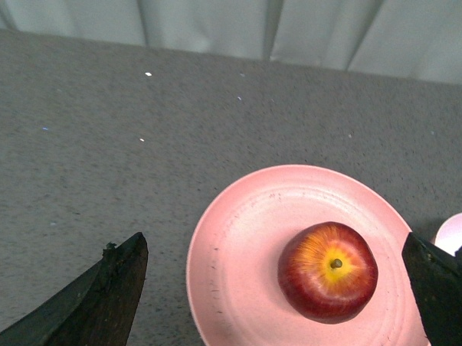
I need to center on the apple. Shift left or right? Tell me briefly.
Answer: Hmm, right.
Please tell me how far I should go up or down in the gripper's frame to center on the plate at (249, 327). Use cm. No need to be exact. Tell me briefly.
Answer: 18cm down in the wrist view.
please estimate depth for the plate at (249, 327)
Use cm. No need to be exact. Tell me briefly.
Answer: The depth is 27cm.
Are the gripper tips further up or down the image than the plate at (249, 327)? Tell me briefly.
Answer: In the image, the gripper tips appear further up.
